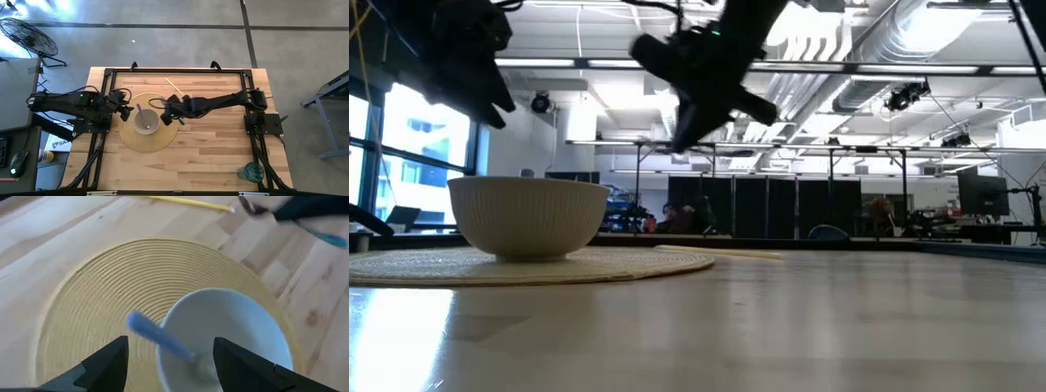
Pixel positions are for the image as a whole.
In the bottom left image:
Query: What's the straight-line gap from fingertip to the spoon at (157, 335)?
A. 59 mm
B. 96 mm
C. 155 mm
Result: B. 96 mm
